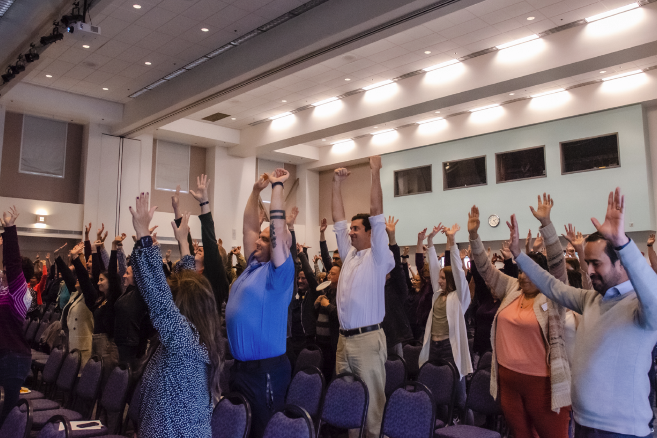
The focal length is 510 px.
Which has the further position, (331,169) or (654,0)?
(331,169)

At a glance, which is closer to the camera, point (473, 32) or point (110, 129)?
point (473, 32)

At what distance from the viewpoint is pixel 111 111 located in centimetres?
1160

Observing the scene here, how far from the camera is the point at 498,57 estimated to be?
28.1 ft

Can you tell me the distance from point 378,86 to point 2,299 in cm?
841

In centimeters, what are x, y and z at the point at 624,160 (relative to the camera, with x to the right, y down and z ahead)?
(572, -113, 983)

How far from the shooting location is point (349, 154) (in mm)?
14367

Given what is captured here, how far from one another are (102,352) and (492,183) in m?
9.29

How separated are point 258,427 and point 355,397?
76 centimetres

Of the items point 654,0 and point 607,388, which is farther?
point 654,0

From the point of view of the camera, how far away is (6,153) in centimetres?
1132

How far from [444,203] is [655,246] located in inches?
177

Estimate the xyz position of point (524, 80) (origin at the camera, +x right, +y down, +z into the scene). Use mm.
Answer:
(3193, -2250, 8281)

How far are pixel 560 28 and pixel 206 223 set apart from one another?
7.26m

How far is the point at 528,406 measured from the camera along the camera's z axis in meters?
2.74

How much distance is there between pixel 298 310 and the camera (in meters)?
5.48

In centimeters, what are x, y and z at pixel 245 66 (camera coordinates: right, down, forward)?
(-138, -255, 848)

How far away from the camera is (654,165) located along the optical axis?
385 inches

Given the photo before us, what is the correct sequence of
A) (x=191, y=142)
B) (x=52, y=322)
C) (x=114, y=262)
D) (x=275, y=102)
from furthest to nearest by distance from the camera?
1. (x=191, y=142)
2. (x=275, y=102)
3. (x=52, y=322)
4. (x=114, y=262)

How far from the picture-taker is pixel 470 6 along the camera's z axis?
7.34m

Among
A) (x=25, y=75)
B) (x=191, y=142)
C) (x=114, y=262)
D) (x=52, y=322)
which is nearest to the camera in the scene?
(x=114, y=262)

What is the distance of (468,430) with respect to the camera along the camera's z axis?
9.80ft

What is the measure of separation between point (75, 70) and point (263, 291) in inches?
361
